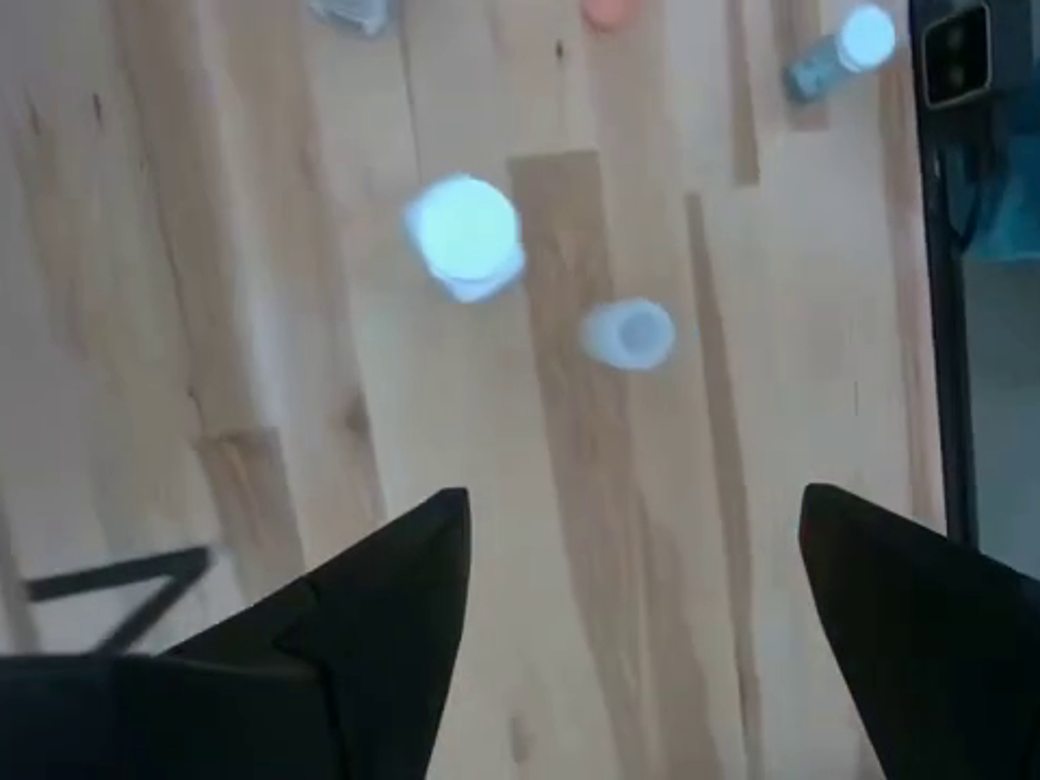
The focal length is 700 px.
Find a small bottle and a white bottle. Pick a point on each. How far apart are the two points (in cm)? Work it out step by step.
Small bottle: pixel (856, 46), depth ≈ 31.7 cm
White bottle: pixel (462, 215), depth ≈ 27.0 cm
Offset in the image plane ≈ 19.4 cm
Depth offset = 31.7 − 27.0 = 4.7 cm
Total distance = √(offset in the image plane² + depth offset²) = √(19.4² + 4.7²) = 20.0 cm
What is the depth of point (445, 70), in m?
0.343
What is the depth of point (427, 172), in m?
0.347
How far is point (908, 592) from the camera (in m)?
0.077
